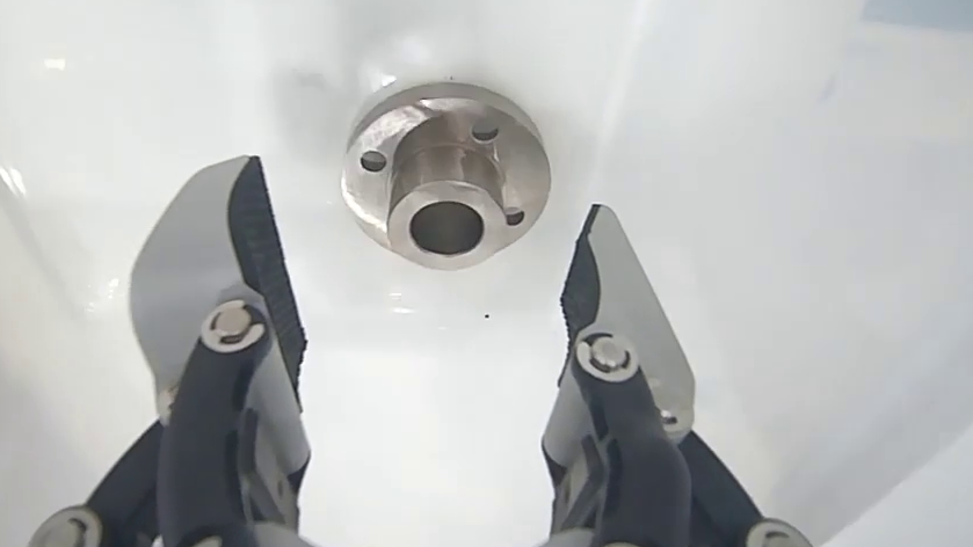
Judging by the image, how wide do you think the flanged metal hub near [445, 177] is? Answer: 0.053 meters
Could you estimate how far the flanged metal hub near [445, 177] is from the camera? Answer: 0.133 meters
